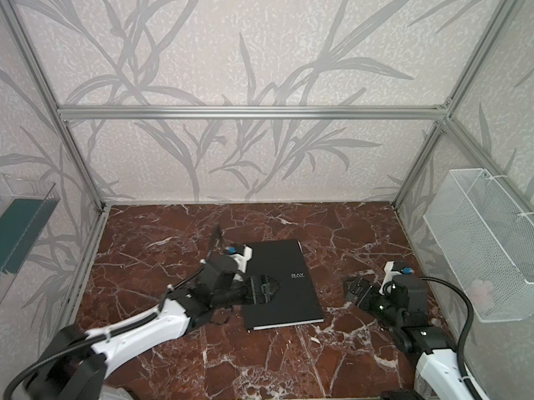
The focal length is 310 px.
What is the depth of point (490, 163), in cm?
82.1
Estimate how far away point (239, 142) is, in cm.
107.2
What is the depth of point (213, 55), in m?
0.86
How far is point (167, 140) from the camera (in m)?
1.06
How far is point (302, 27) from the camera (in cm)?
81.1
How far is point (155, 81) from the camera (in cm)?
91.0
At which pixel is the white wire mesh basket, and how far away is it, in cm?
(513, 281), 62.0 cm
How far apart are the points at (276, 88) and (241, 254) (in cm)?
52.6
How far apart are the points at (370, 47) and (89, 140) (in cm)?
90.0
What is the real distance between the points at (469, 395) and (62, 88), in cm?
117.8
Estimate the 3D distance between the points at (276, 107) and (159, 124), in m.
0.38
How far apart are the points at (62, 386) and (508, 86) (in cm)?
114.4
